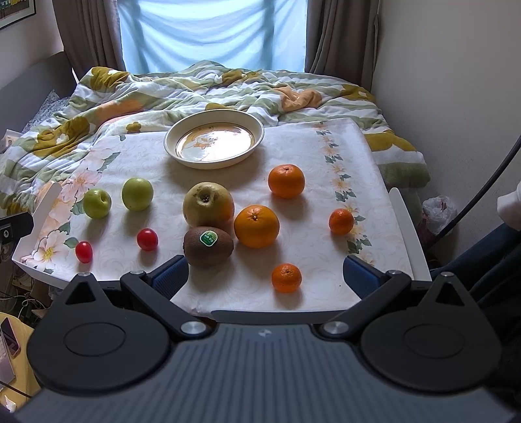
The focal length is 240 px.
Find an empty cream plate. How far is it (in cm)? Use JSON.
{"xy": [254, 125], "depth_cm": 47.6}
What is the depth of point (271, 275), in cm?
28.8
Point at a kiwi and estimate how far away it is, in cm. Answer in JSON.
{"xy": [208, 245], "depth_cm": 27.2}
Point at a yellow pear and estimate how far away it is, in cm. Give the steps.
Pixel: (208, 204)
Edge pixels: (182, 205), (233, 204)
Size in the image = √((233 - 182)² + (205 - 204)²) = 51 px
Physical size ≈ 6.7 cm
Distance = focal length × physical size / size in the image = 240 × 6.7 / 51 = 31.5 cm
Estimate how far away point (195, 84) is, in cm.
106.6
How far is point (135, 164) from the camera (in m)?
0.430
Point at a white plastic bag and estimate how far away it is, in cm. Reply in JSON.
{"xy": [437, 211], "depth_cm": 68.5}
